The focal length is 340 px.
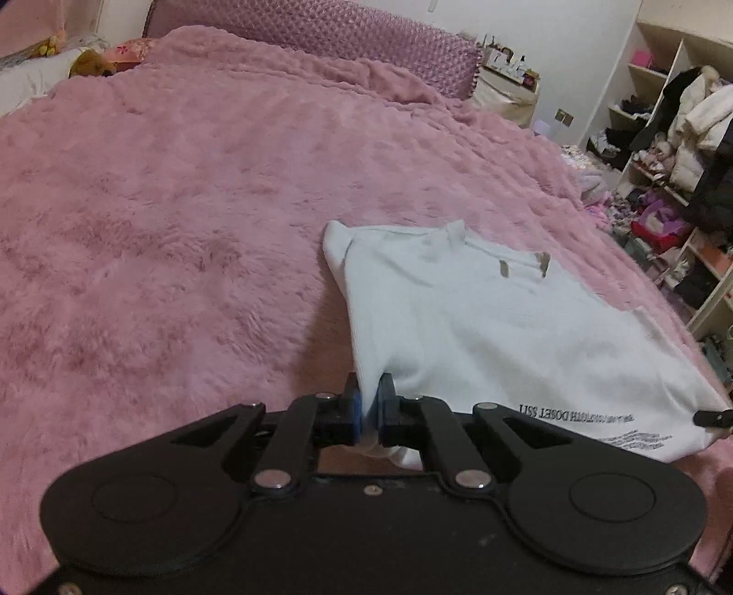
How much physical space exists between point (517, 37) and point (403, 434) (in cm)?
255.3

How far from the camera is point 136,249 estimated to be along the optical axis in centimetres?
25.6

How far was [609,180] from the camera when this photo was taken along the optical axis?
201.3 cm

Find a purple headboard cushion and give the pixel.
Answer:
(366, 41)

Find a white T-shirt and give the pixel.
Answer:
(495,320)

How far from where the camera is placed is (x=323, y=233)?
364mm

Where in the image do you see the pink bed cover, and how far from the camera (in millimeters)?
(183, 228), 295 millimeters

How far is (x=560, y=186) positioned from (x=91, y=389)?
49.32 inches

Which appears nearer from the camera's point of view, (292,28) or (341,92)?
(341,92)

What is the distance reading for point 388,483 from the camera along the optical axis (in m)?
0.061

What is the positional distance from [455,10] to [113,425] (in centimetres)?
243.9

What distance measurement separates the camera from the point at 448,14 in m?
1.572

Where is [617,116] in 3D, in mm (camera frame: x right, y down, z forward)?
(1930, -1438, 1927)

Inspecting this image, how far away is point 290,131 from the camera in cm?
59.3

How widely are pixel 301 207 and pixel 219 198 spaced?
0.098 m

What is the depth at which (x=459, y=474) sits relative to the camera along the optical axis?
0.061 meters

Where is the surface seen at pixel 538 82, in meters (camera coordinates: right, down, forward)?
(1.092, -1.432, 1.760)

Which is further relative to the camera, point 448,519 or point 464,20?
point 464,20

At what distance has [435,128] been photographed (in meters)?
1.132
